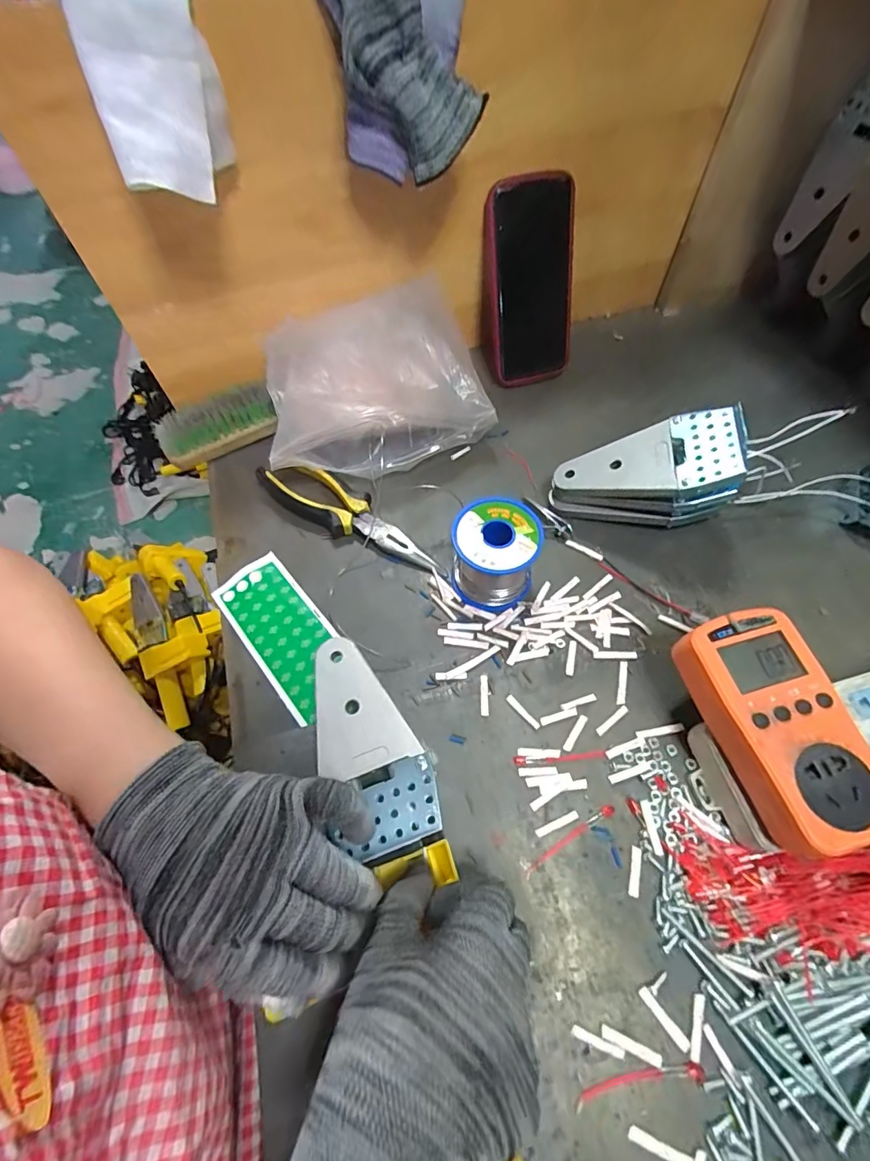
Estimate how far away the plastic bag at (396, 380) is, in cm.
45.4
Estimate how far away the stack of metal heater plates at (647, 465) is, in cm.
39.1
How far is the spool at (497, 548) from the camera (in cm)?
37.4
